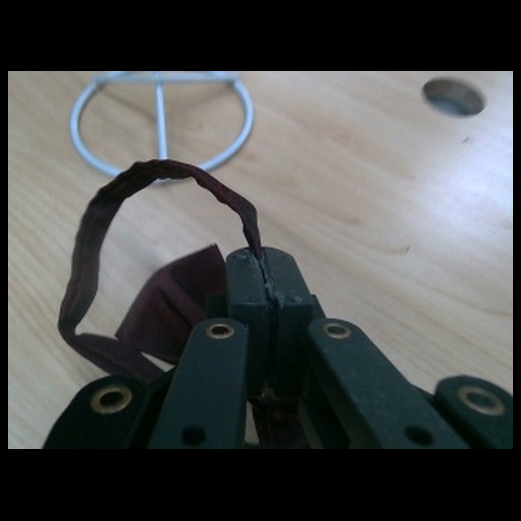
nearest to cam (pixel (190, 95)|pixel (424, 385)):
Pixel (424, 385)
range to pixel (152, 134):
249 millimetres
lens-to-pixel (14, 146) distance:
232 millimetres
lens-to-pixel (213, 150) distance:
247 millimetres
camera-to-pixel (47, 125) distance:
245 millimetres
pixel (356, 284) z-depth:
206 millimetres
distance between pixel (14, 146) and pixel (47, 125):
29 millimetres
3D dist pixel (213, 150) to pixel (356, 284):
136 millimetres
